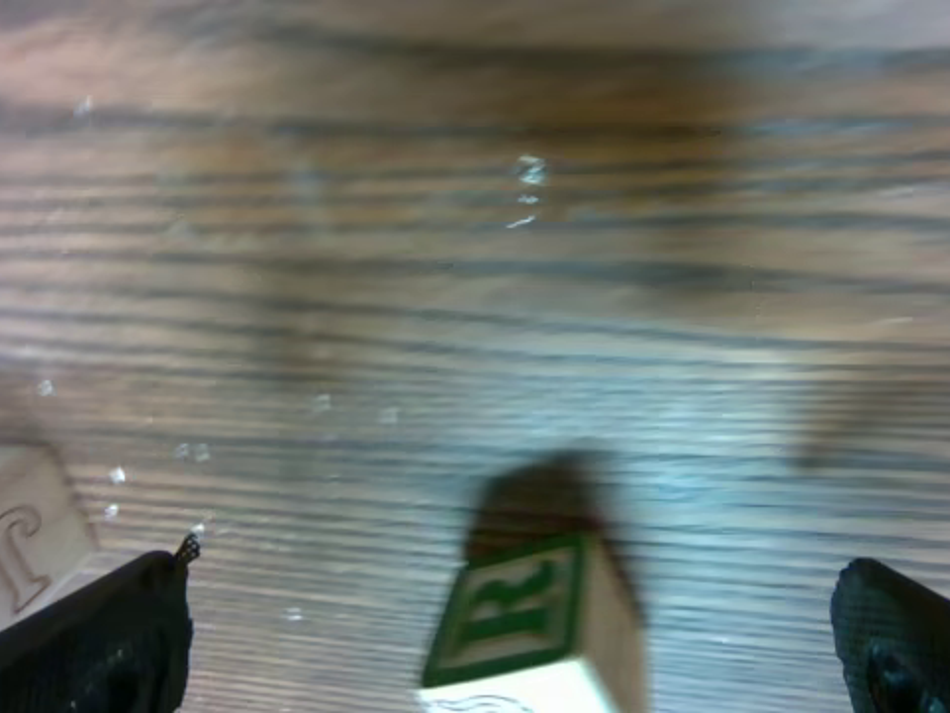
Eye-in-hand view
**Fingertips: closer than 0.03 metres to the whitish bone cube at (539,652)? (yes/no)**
Yes

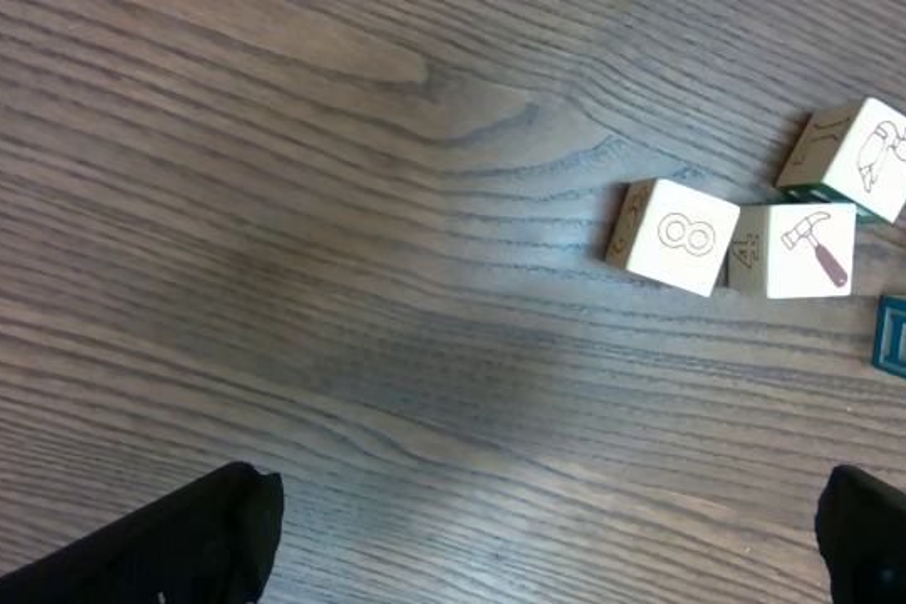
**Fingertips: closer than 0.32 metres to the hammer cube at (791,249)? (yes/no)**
Yes

